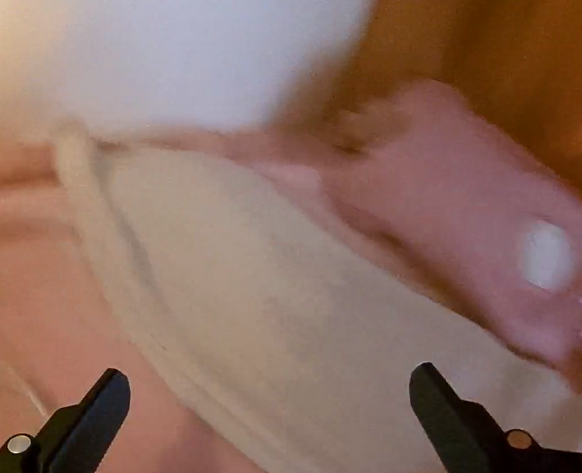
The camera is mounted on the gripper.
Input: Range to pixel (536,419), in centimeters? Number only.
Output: 16.9
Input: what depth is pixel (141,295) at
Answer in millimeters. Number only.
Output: 167
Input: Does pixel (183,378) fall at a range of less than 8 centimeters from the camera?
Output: No
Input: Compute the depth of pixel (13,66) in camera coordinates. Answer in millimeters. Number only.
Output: 169
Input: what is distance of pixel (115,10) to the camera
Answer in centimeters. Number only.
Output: 18.6
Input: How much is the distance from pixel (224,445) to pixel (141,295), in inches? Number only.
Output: 3.4
